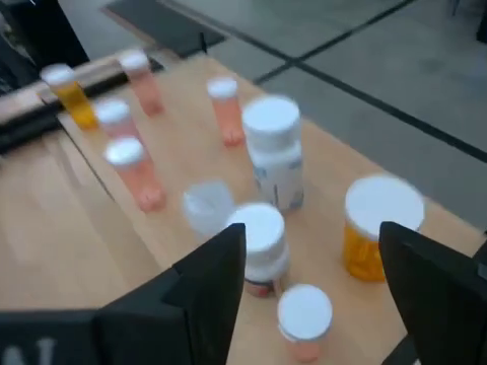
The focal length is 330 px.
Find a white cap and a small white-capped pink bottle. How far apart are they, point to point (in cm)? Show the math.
White cap: at (303, 303), depth ≈ 17.9 cm
Small white-capped pink bottle: at (133, 60), depth ≈ 36.0 cm
Offset in the image plane ≈ 26.7 cm
Depth offset = 36.0 − 17.9 = 18.1 cm
Straight-line distance = √(offset in the image plane² + depth offset²) = √(26.7² + 18.1²) = 32.3 cm
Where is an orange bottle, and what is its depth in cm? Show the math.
Pixel: (126, 156)
Edges: (124, 182), (152, 163)
Span in the image = √((152 − 124)² + (182 − 163)²) = 34 px
Physical span ≈ 2.6 cm
Distance = focal length × physical span / span in the image = 330 × 2.6 / 34 = 25.2 cm
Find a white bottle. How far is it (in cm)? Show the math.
Pixel: (270, 115)
Edges: (248, 154), (302, 151)
Span in the image = √((302 − 248)² + (154 − 151)²) = 54 px
Physical span ≈ 3.8 cm
Distance = focal length × physical span / span in the image = 330 × 3.8 / 54 = 23.2 cm
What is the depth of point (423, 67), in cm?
178.2
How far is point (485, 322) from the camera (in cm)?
6.0
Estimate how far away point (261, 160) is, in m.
0.230
